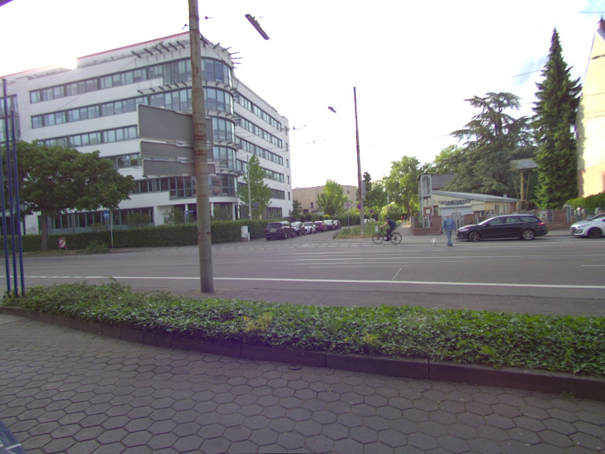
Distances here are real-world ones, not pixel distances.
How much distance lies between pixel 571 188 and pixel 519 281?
37.7 m

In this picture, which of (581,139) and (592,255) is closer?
(592,255)

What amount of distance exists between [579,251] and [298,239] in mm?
22604

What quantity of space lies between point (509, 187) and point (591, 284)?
6798 cm

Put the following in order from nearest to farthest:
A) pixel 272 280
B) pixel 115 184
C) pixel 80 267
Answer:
pixel 272 280
pixel 80 267
pixel 115 184

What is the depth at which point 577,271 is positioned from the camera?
10519 millimetres

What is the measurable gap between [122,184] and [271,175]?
1342 inches

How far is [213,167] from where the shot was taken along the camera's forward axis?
9771mm

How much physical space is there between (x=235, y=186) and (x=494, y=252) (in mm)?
31818

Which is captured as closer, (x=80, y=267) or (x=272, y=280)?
(x=272, y=280)

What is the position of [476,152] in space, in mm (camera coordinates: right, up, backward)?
(32609, 13617, -72886)

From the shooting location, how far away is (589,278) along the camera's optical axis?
9.44 meters

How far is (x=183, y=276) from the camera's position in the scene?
1336cm

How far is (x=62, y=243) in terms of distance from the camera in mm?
31025

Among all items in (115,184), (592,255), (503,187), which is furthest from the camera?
(503,187)

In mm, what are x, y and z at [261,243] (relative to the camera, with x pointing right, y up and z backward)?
(-3681, -1389, -33076)

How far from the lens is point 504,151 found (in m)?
76.4

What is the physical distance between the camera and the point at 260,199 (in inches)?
1603

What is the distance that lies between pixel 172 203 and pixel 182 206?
1.06 meters

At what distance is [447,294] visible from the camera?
802cm

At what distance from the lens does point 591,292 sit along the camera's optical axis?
8173 millimetres

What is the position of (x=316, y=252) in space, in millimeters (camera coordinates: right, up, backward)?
(710, -1346, -20420)

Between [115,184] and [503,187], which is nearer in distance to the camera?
[115,184]
